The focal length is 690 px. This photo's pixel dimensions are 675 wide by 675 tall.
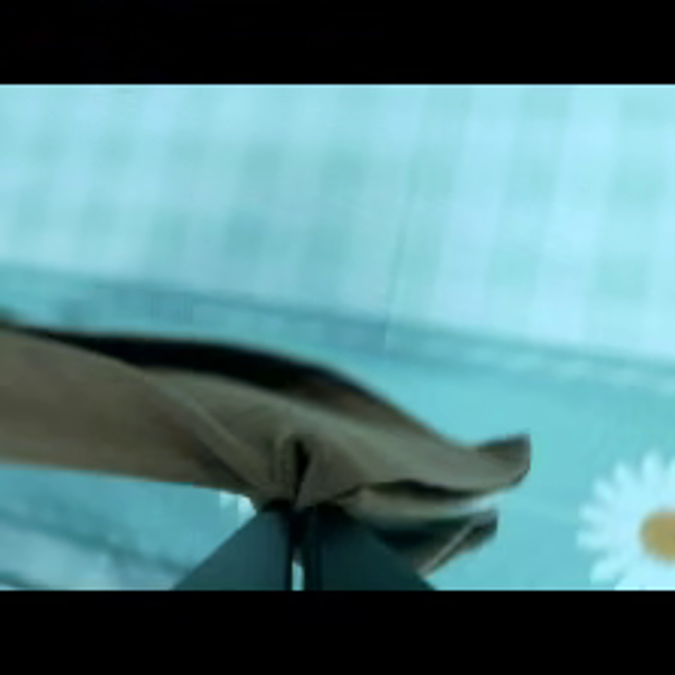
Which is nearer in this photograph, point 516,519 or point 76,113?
point 516,519

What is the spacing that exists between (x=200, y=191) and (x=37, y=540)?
358 millimetres

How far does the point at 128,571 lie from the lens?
0.610 m

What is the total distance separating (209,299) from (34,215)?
8.53 inches

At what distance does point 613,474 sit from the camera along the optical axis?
0.502 metres

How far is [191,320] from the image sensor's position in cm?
62.6

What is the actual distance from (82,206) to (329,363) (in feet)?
0.982

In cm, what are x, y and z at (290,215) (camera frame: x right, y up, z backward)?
(-0.2, 14.3, -61.4)

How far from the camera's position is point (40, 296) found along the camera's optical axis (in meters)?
0.678

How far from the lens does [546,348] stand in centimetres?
53.4

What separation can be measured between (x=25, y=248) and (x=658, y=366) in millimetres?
578

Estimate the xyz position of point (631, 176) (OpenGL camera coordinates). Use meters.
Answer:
(0.264, 0.156, -0.540)

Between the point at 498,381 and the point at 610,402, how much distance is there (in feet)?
0.264

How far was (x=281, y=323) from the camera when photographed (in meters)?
0.602

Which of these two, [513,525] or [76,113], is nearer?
[513,525]

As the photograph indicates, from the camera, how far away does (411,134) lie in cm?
60.0

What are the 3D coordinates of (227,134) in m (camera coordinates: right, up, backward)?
(-0.061, 0.227, -0.648)

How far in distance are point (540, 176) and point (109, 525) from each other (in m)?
0.475

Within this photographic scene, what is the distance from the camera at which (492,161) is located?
0.575 meters

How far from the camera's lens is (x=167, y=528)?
0.604 meters

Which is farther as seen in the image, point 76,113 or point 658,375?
point 76,113
